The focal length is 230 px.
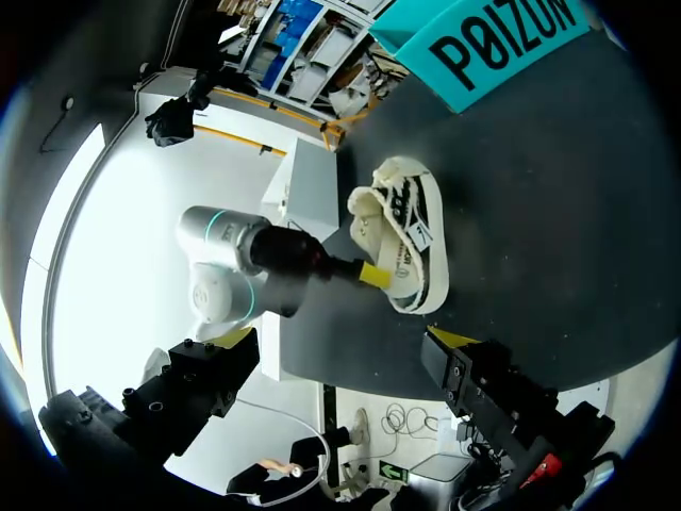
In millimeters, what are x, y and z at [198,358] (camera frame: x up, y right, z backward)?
(-37, -51, -62)

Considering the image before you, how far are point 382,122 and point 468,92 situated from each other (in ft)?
0.895

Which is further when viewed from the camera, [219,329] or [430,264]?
[219,329]

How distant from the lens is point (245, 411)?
1.243 meters

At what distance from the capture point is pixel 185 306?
4.148ft

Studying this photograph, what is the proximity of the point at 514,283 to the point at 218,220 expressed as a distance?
1.364ft

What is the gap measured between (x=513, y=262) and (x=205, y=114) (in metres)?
2.515

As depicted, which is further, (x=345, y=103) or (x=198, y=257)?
(x=345, y=103)

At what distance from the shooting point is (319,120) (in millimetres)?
2220

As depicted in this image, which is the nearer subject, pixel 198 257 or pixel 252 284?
pixel 198 257

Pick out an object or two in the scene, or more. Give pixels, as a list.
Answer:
- teal shoebox [501, 44]

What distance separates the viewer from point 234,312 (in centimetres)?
35.4

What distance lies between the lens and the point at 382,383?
1.068 ft

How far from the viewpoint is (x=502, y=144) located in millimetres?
223

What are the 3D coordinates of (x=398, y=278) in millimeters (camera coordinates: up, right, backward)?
(-31, 69, -270)

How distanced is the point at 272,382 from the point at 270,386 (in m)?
0.040

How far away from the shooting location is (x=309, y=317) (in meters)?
0.599

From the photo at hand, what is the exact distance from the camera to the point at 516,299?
18.8cm
